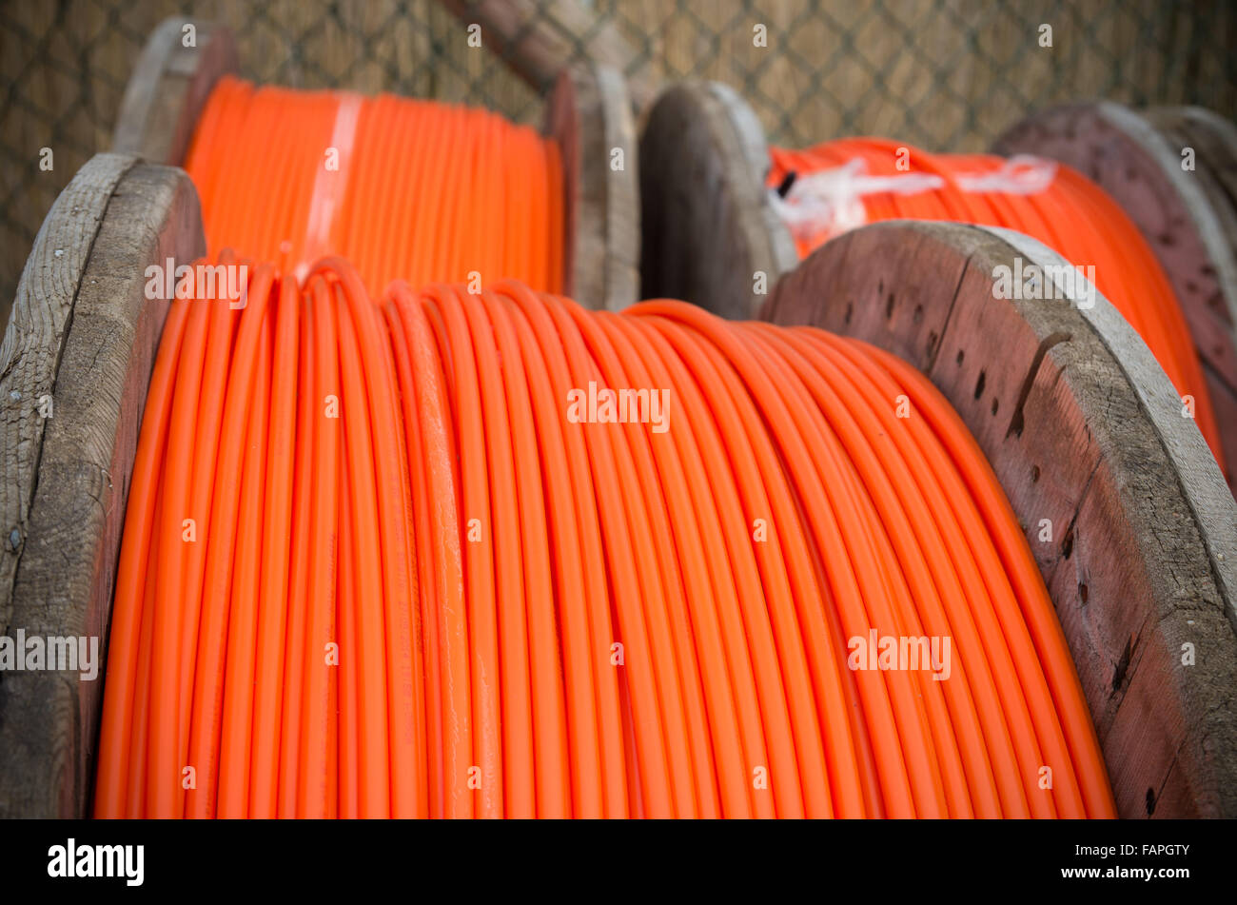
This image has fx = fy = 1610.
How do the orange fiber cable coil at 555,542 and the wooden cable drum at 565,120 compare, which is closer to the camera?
The orange fiber cable coil is the nearer one.
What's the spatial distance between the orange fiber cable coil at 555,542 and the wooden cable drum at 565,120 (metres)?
Roughly 0.818 m in a straight line.
